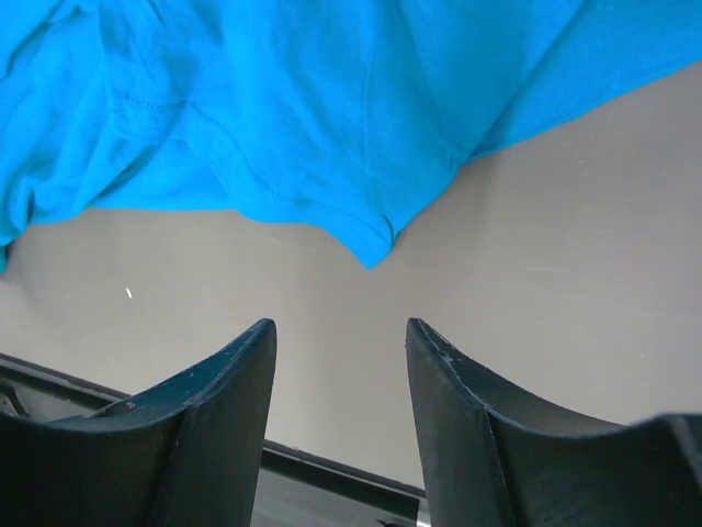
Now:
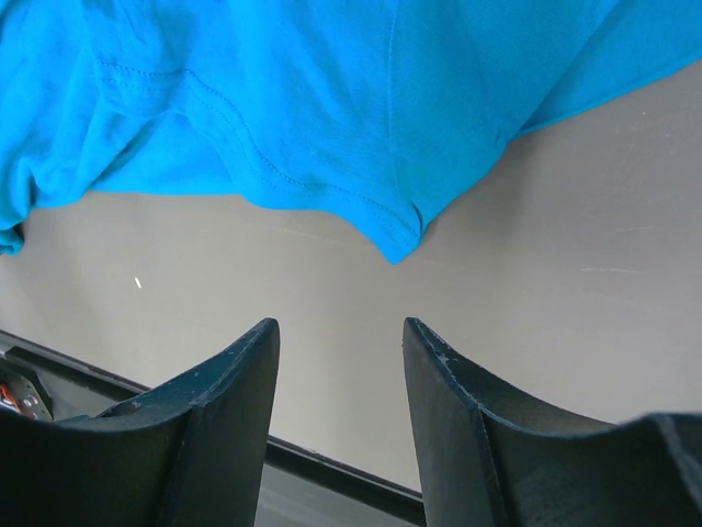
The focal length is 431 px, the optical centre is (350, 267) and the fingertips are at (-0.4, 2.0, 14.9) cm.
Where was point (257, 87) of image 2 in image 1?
[252, 118]
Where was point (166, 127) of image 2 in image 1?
[166, 151]
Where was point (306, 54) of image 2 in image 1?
[295, 93]
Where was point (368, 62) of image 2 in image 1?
[347, 102]
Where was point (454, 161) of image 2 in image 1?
[417, 182]
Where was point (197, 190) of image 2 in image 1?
[194, 206]
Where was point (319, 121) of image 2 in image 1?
[307, 148]
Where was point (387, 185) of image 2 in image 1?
[364, 201]
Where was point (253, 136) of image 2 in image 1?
[248, 159]
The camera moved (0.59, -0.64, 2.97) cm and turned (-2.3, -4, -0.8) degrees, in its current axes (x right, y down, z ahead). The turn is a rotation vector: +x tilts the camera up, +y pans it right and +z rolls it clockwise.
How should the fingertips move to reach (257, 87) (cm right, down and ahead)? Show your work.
Same point in image 1: (252, 118)
Lens distortion: small
Corrected for the turn = (252, 118) rotated by (2.3, 4, 0.8) degrees = (284, 99)
Shift in x = 284 - 257 = 27 px
Pixels from centre = 284 - 350 = -66 px
Depth = (focal length * move right - pixels from centre * move ahead) / shift = (431 * 0.59 - (-66) * 2.97) / 27 = (254.29 - (-196.02)) / 27 = 450.31 / 27 = 16.7 cm
Right of the camera = (x - centre x) * depth / focal length = (257 - 350) * 16.7 / 431 = -3.6 cm
Down from the camera = (y - centre y) * depth / focal length = (87 - 267) * 16.7 / 431 = -7.0 cm
Offset = (right, down, depth) - fingertips = (-3.6, -7.0, 16.7) - (-0.4, 2.0, 14.9) = (-3.2, -9.0, 1.8) cm
If I closed now, would that point be between the fingertips? no
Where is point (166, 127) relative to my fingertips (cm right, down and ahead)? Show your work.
Same point in image 1: (166, 151)
Lens distortion: small
Corrected for the turn = (166, 151) rotated by (2.3, 4, 0.8) degrees = (200, 133)
Shift in x = 200 - 166 = 34 px
Pixels from centre = 200 - 350 = -150 px
Depth = (focal length * move right - pixels from centre * move ahead) / shift = (431 * 0.59 - (-150) * 2.97) / 34 = (254.29 - (-445.5)) / 34 = 699.79 / 34 = 20.6 cm
Right of the camera = (x - centre x) * depth / focal length = (166 - 350) * 20.6 / 431 = -8.8 cm
Down from the camera = (y - centre y) * depth / focal length = (127 - 267) * 20.6 / 431 = -6.7 cm
Offset = (right, down, depth) - fingertips = (-8.8, -6.7, 20.6) - (-0.4, 2.0, 14.9) = (-8.4, -8.7, 5.7) cm
If I closed now, would that point be between the fingertips? no
